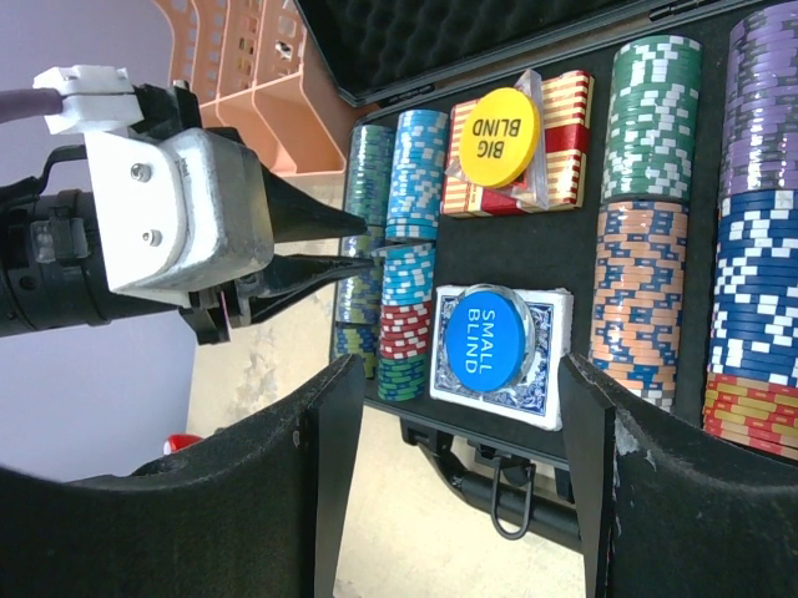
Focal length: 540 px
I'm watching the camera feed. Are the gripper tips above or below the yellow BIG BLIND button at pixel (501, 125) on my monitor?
Below.

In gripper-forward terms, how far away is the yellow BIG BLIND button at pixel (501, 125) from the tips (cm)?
Roughly 15.6 cm.

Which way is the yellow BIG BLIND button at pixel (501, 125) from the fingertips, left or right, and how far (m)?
0.019 m right.

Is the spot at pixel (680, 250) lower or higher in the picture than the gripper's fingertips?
Higher.

